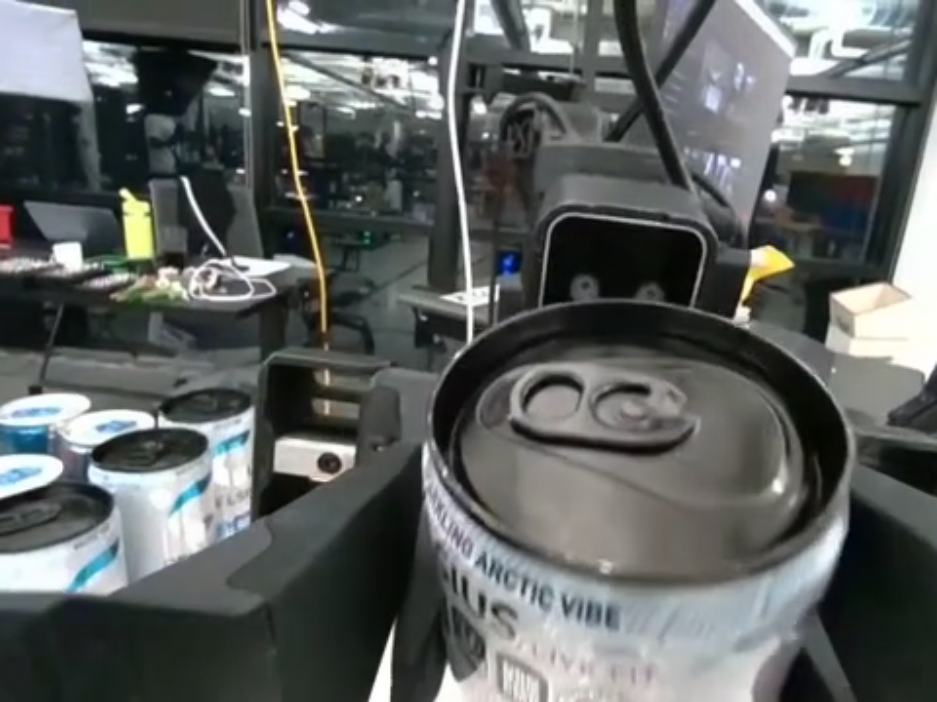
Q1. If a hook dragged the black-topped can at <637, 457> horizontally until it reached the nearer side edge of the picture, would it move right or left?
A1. right

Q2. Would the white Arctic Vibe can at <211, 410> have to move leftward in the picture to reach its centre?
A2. no

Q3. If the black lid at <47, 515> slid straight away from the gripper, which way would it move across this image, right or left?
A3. left

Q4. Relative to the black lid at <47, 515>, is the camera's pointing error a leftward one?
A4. no

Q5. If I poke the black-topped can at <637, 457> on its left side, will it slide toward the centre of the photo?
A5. no

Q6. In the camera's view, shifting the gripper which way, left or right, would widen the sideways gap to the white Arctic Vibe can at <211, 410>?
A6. right

